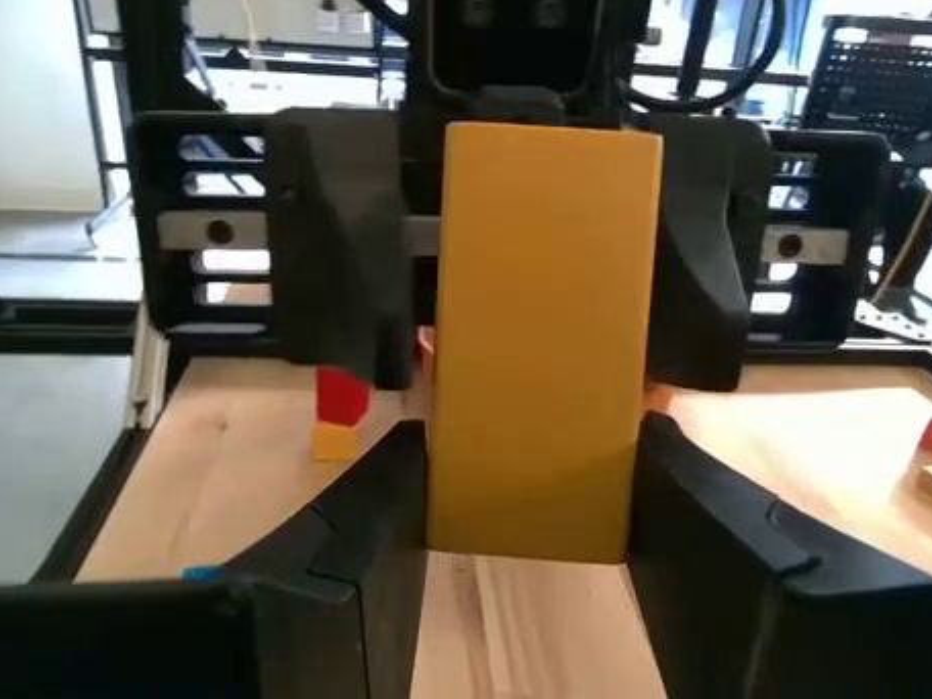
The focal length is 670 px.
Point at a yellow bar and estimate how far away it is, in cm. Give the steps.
Position in the image: (550, 187)
Edge pixels: (529, 556), (555, 127)
Size in pixels = sqrt((555 - 529)^2 + (556 - 127)^2) = 430 px
Real size: about 6.0 cm
Depth = focal length * real size / size in pixels = 670 * 6.0 / 430 = 9.3 cm
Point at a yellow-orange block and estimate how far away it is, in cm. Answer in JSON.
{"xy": [334, 436], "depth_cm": 47.1}
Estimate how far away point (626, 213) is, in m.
0.091
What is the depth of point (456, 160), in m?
0.091
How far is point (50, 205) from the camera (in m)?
3.292
